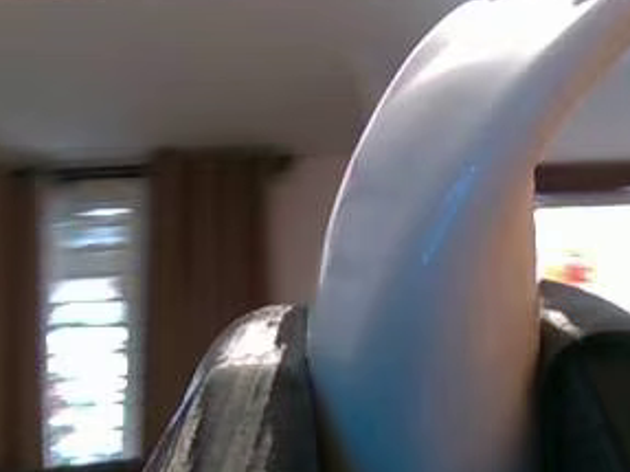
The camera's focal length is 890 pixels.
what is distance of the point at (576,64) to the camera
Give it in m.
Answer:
0.070 m.
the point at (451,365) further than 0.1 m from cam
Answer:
No.
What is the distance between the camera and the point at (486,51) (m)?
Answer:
0.071 m.
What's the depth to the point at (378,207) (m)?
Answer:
0.073 m.
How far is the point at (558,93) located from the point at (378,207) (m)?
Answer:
0.016 m.
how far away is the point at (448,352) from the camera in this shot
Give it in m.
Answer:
0.069 m.
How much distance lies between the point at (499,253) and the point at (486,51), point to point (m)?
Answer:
0.016 m.
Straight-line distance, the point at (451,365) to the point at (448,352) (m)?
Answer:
0.001 m.
